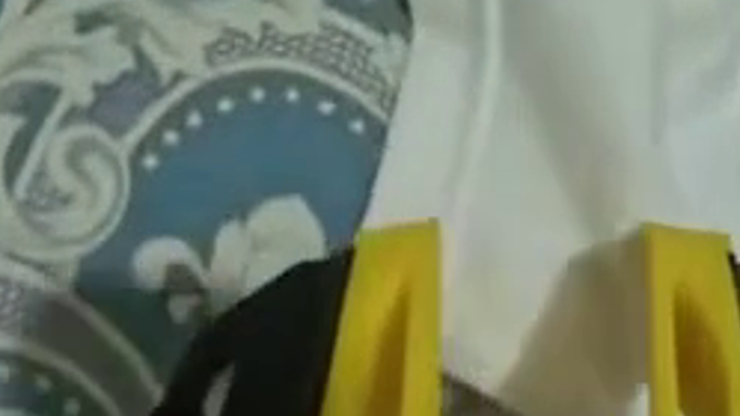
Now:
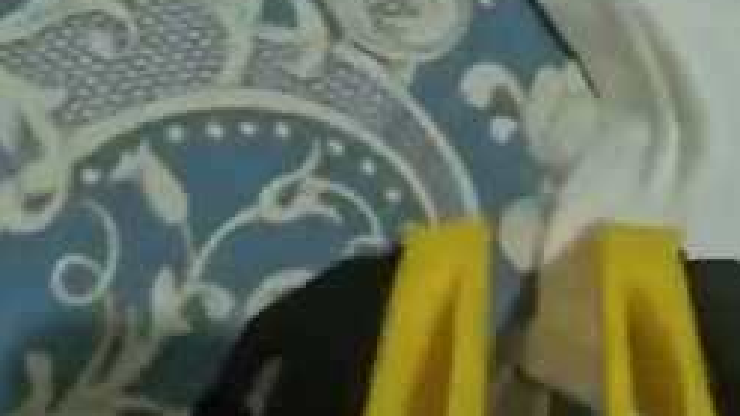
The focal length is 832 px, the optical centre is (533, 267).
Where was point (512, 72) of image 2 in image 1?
[186, 241]
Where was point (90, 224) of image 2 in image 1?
out of view
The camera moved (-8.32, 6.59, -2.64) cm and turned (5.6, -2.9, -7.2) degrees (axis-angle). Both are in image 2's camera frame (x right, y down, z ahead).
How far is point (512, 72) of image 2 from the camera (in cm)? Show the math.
In image 1: (186, 241)
Lens distortion: too large to triangulate
Estimated depth ≈ 26.6 cm
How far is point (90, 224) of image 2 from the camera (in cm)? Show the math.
In image 1: out of view, so can't triangulate
Estimated depth ≈ 20.1 cm
